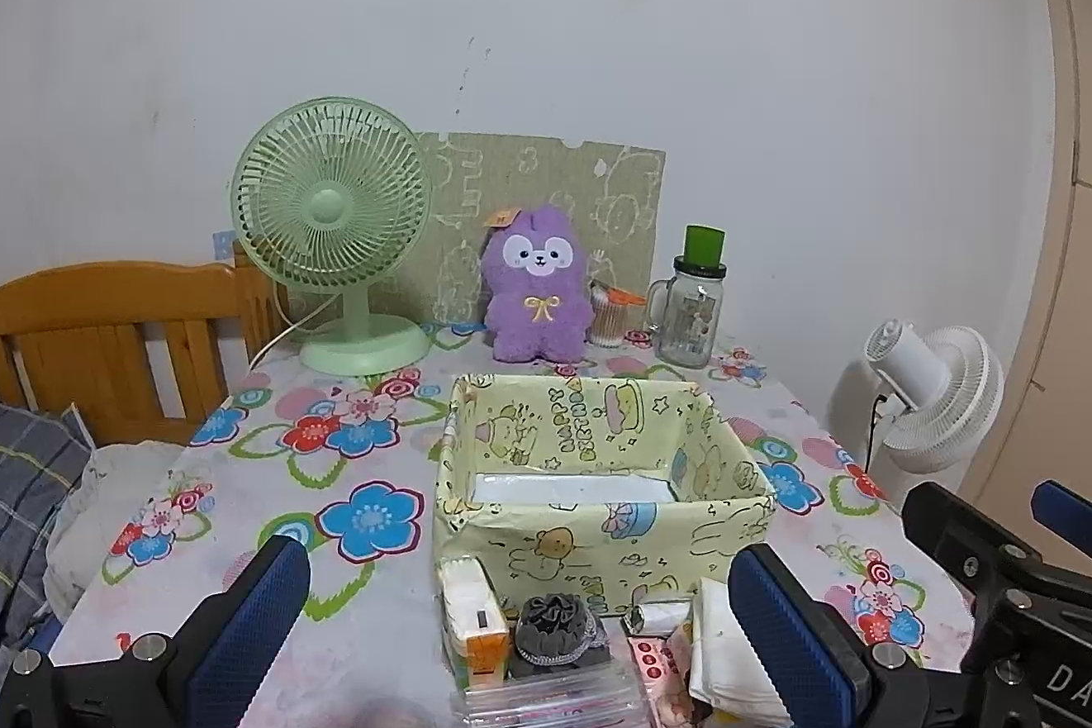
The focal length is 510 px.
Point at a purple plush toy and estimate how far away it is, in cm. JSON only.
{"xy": [536, 287], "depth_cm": 62.4}
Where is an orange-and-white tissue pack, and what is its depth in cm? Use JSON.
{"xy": [472, 622], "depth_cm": 21.7}
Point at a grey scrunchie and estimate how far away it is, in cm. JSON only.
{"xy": [557, 632], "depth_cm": 23.7}
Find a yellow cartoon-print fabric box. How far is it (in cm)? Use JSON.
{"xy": [595, 536], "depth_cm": 25.4}
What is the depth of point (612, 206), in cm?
69.6
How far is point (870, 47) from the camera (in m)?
0.564
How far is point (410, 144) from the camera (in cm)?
46.3
